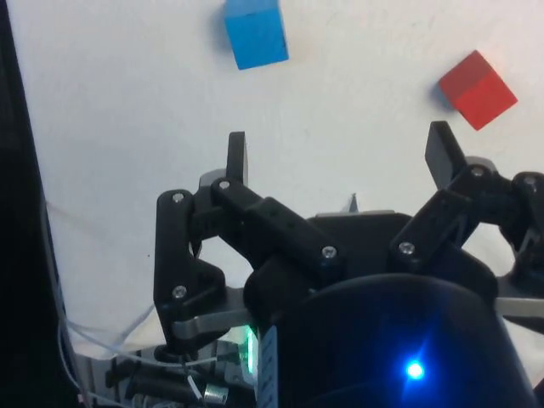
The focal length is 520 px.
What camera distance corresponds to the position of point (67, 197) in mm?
639

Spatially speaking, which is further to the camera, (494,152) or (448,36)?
(494,152)

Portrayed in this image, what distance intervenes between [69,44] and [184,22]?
4.63 inches

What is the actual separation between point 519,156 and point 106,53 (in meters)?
0.480

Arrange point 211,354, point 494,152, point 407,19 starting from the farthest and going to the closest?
point 211,354, point 494,152, point 407,19

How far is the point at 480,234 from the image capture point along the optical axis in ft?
2.290

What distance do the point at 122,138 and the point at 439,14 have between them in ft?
1.179

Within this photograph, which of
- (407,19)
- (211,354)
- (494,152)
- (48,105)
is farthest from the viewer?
(211,354)

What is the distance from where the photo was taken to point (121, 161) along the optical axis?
608 mm

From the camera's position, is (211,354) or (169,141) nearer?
(169,141)

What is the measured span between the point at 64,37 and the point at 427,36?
14.24 inches

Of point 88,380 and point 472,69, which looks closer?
point 472,69

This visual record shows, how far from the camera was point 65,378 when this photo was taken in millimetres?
898

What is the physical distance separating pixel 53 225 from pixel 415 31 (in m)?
0.489

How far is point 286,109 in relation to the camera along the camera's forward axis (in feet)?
1.870

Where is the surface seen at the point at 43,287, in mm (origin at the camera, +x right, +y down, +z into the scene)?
(-326, 106, 738)

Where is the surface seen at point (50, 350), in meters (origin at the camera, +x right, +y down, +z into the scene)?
(-0.362, 0.223, 0.847)

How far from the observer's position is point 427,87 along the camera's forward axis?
0.560m

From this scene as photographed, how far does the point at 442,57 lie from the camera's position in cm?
53.9

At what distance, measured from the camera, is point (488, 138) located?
23.75 inches

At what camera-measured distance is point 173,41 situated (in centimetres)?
51.9

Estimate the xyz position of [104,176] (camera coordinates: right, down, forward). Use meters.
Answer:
(-0.202, -0.044, 0.621)

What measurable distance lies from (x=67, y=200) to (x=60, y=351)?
0.324m
